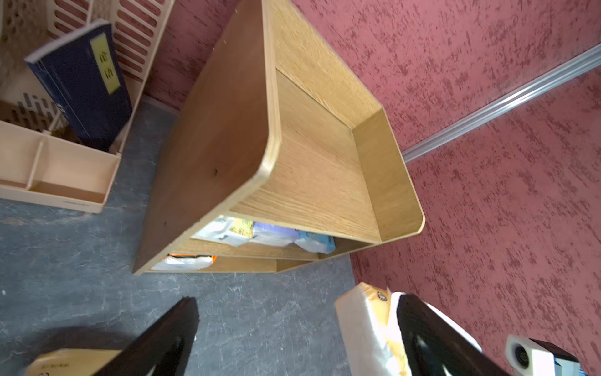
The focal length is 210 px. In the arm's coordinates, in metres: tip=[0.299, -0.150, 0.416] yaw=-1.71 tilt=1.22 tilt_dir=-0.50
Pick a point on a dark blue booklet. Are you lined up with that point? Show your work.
Dark blue booklet: pixel (74, 65)
Spot straight below the gripper: (120, 331)
Gap right in the image ≈ -0.195 m
Gap up in the image ≈ 0.291 m
Image right, in the arm's axes = (cos(yaw), sin(yaw)) = (cos(-1.71), sin(-1.71)) = (-0.139, -0.990)
Image up, in the arm's axes = (-sin(yaw), cos(yaw)) = (0.990, -0.139)
Move = gap right × image right + gap up × image up = -0.195 × (-0.139, -0.990) + 0.291 × (0.990, -0.139) = (0.315, 0.153) m
Goal = tip + move = (0.299, -0.150) + (0.315, 0.153) = (0.614, 0.003) m
Length of the move = √(0.315² + 0.153²) = 0.350 m
Lined up (within 0.02 m)? 0.350 ≥ 0.02, so no
